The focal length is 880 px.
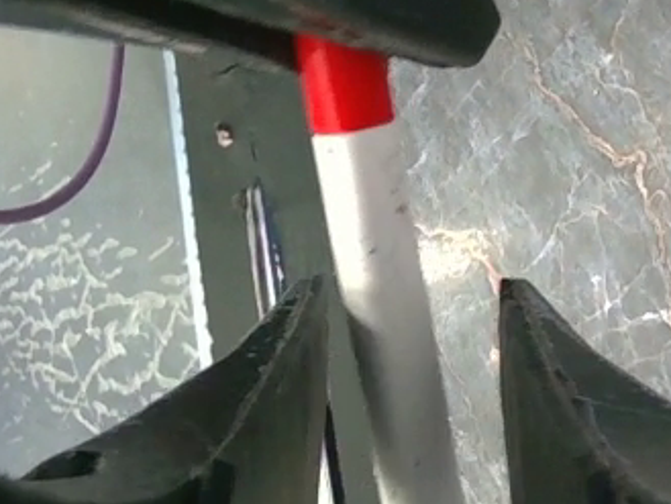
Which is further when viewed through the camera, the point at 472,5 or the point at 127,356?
the point at 127,356

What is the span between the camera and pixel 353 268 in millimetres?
128

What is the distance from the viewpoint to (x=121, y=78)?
46.5 cm

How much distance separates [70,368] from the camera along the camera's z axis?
53.1 cm

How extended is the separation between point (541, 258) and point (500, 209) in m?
0.024

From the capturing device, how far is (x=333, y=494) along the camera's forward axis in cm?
36.3

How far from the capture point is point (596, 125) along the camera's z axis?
27.0cm

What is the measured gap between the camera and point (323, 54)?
12.0cm

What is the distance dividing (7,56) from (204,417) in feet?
1.933

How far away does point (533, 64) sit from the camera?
289mm

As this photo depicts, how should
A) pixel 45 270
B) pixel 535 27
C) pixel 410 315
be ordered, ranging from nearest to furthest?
1. pixel 410 315
2. pixel 535 27
3. pixel 45 270

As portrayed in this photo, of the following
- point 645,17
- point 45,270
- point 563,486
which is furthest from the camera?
point 45,270

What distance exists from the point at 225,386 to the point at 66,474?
30 millimetres

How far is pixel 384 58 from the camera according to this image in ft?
0.411

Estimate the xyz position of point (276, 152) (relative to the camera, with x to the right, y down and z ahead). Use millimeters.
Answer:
(-25, -44, 389)

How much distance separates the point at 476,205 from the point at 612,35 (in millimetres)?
76

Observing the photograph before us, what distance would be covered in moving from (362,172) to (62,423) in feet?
1.497

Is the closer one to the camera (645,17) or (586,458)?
(586,458)

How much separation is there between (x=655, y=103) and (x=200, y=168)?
239 millimetres

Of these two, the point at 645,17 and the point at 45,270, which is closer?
the point at 645,17

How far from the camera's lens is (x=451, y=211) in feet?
1.037

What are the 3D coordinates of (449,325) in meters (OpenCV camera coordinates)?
(0.042, 0.026, 0.315)

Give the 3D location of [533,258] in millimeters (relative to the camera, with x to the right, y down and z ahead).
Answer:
(66, 2, 288)
